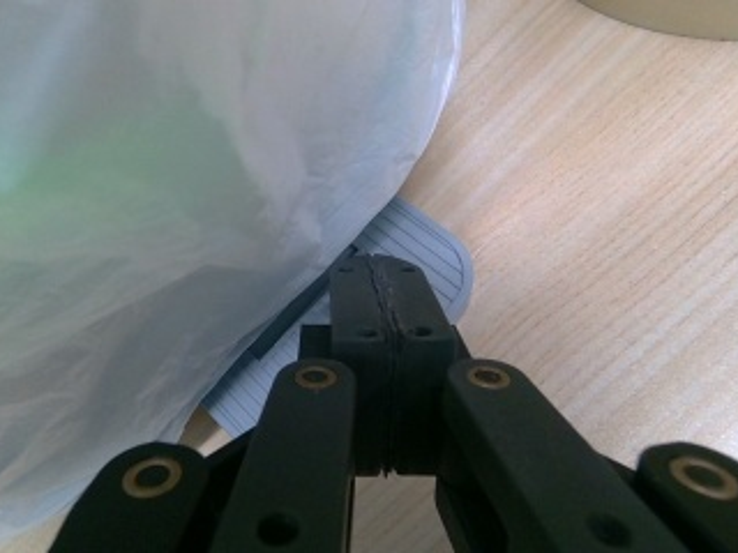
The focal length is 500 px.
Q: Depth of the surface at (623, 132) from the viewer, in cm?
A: 13.3 centimeters
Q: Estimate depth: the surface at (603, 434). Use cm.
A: 10.6 centimeters
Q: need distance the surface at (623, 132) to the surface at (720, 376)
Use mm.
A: 64 millimeters
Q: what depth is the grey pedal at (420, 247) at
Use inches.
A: 5.0 inches
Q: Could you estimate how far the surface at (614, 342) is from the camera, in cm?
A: 11.2 centimeters
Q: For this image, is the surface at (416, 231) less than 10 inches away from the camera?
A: Yes
